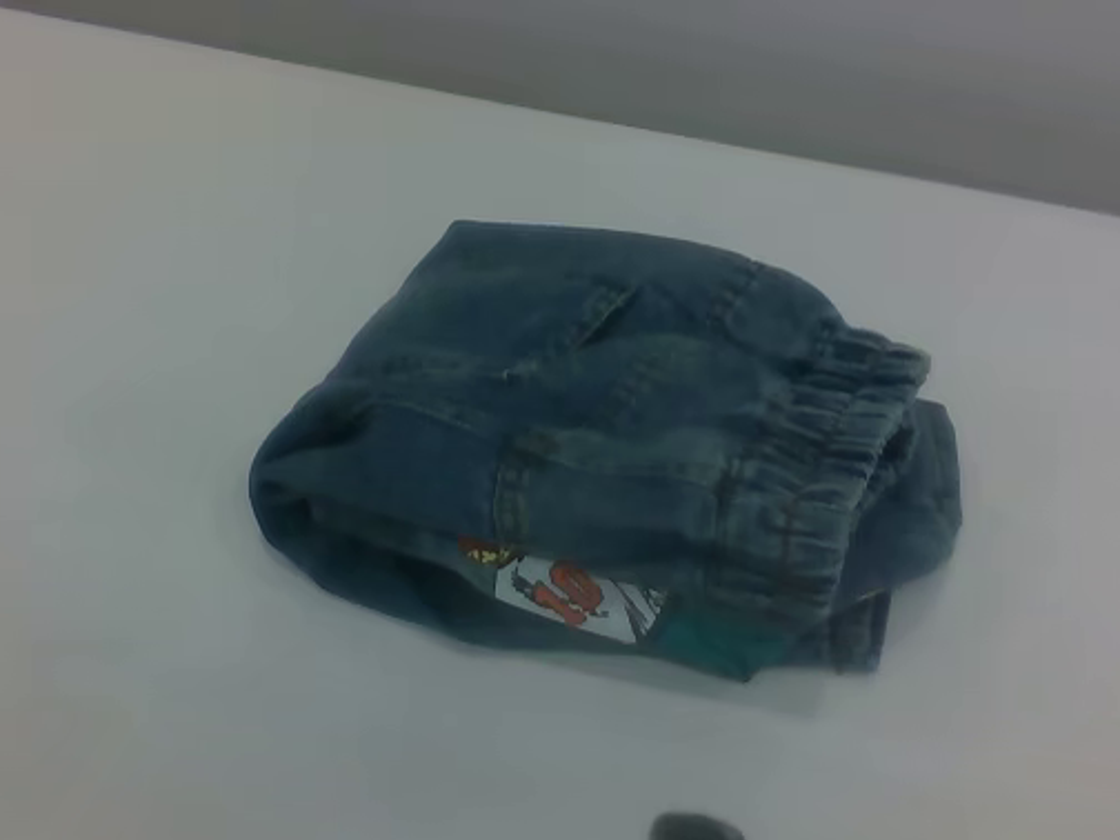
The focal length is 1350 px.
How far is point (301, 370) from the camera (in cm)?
63.9
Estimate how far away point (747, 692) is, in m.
0.517
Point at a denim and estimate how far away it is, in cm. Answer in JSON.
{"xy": [594, 438], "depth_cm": 48.8}
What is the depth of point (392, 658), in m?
0.523
